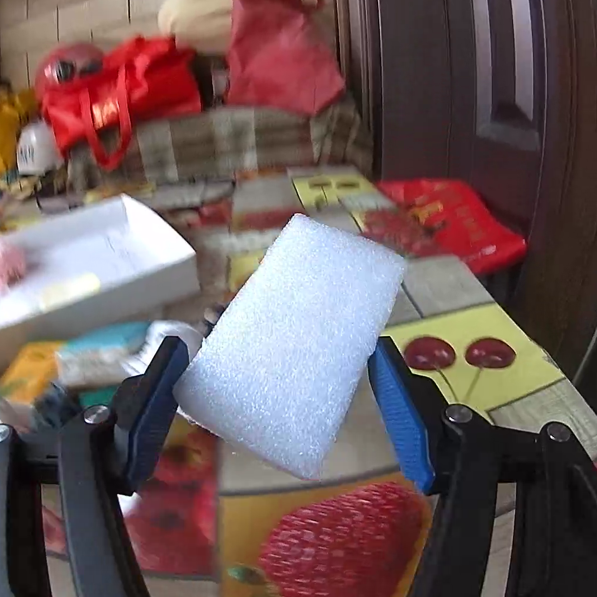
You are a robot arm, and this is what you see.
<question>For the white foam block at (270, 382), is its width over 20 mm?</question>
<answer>yes</answer>
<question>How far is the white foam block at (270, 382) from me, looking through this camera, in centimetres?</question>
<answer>10.0 cm</answer>
